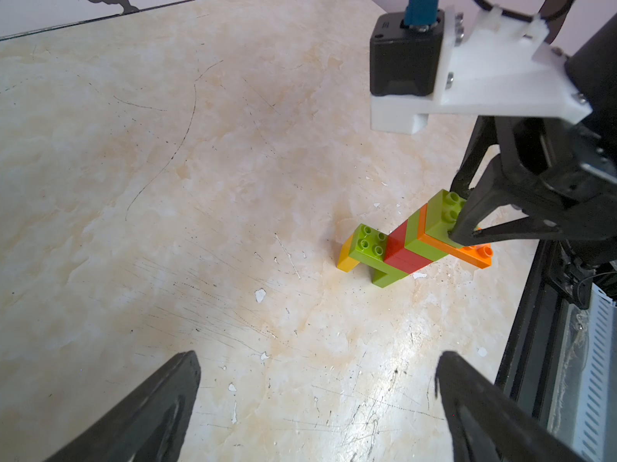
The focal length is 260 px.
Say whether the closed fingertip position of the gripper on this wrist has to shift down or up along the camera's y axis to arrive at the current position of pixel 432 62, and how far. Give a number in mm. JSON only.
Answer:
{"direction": "up", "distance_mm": 118}

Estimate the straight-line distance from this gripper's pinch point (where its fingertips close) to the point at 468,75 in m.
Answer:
0.138

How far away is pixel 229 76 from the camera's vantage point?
1.304 feet

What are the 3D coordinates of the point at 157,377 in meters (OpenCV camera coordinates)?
(-0.044, 0.041, 0.079)

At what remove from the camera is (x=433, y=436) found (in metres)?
0.263

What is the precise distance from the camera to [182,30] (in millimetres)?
415

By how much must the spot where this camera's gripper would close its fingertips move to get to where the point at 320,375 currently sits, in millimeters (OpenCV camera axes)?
(10, 87, 163)

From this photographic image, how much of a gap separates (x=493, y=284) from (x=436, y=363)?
151 mm

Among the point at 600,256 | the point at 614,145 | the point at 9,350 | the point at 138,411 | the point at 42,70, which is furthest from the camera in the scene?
the point at 600,256

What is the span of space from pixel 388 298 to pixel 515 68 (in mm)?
245

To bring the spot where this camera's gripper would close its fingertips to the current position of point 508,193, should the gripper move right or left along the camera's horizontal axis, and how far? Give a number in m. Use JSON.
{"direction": "right", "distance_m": 0.100}

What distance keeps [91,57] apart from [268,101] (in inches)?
9.40

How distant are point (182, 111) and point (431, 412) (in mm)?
448

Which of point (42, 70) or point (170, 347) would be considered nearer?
point (170, 347)

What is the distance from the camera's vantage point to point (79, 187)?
0.275 meters

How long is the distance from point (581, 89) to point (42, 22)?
579mm

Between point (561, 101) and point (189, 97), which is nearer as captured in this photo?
point (561, 101)

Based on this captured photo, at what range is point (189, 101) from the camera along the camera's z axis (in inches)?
14.10

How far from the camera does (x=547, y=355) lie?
33.3 cm

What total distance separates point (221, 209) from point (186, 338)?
0.133 m

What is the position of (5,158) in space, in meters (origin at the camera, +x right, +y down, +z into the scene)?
(-0.311, -0.070, 0.268)

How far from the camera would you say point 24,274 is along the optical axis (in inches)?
9.21

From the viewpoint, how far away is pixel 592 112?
0.107m

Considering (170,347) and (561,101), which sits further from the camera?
(170,347)

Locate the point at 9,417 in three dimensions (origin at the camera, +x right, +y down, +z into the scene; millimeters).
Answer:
(-219, 128, 198)

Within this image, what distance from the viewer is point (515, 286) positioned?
0.370 m

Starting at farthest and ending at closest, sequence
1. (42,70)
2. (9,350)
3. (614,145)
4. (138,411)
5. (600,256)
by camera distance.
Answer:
(600,256) → (42,70) → (9,350) → (614,145) → (138,411)
